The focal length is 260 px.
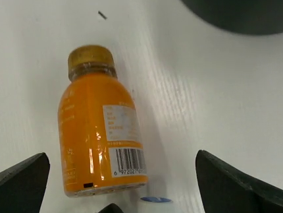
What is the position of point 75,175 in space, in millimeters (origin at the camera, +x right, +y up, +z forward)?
(-44, -46, 170)

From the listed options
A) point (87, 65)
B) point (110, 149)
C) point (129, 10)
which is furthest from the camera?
point (129, 10)

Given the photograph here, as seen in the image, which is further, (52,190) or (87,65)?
(52,190)

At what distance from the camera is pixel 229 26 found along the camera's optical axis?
0.231m

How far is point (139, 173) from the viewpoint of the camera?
179 mm

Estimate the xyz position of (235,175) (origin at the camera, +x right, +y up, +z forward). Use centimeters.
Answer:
(3.8, -2.7, 10.3)

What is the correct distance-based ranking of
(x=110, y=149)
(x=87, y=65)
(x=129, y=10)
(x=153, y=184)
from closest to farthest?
(x=110, y=149) < (x=87, y=65) < (x=153, y=184) < (x=129, y=10)

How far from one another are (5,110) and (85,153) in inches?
5.07

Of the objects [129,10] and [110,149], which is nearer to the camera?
[110,149]

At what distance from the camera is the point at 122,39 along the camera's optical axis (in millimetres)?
251

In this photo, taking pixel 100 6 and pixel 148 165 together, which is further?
pixel 100 6

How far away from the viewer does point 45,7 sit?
0.856 feet

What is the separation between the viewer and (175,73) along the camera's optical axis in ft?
0.800

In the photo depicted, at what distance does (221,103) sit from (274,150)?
0.061 meters

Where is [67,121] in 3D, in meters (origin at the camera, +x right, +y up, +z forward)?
(-0.053, -0.011, 0.185)

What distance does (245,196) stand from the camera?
8.5 centimetres

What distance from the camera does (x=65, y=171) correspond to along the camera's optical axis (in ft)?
0.583

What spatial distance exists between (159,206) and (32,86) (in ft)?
0.539

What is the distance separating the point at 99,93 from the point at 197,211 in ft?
0.449

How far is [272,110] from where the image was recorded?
234mm

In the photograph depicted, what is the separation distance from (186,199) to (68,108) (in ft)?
0.430

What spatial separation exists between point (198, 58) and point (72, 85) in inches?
4.63

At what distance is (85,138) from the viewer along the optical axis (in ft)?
0.574
